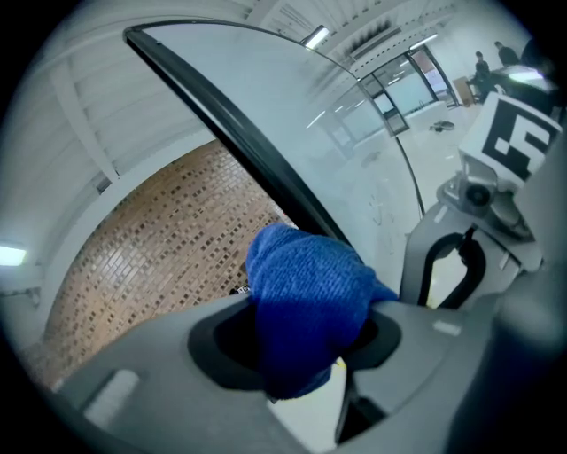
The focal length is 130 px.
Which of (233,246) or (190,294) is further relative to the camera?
(233,246)

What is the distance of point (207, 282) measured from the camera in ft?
3.43

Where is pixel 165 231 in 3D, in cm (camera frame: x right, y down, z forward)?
(-106.1, 4.1, 89.8)

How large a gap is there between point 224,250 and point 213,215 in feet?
1.16

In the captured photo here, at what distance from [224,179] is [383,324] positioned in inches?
62.55

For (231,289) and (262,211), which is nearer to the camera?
(231,289)

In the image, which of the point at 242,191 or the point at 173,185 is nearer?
the point at 173,185

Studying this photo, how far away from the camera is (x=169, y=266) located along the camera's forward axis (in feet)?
2.86

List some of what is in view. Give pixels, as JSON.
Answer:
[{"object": "blue cloth", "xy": [305, 296]}]

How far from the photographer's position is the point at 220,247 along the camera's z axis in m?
1.18

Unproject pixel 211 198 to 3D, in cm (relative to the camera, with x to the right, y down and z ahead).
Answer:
(-78.3, -28.7, 120.7)

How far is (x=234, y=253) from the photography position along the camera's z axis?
1.26 meters

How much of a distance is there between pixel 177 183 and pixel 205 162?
378 millimetres

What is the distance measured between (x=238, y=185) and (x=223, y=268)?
0.89 m

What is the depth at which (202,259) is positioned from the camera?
1.06m

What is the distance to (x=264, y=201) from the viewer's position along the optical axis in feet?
5.23

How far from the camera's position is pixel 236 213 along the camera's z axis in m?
1.36

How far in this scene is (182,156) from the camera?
1070 mm
